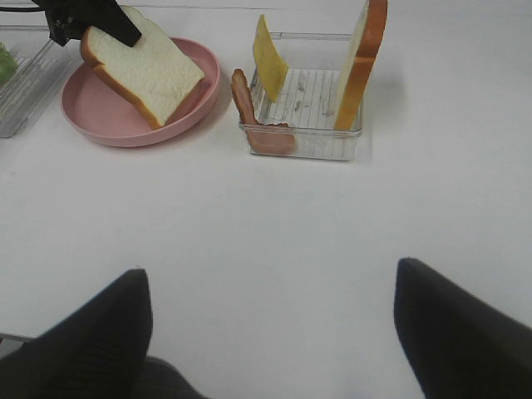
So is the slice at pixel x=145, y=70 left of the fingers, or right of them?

left

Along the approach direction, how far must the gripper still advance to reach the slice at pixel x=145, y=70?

42.2 centimetres

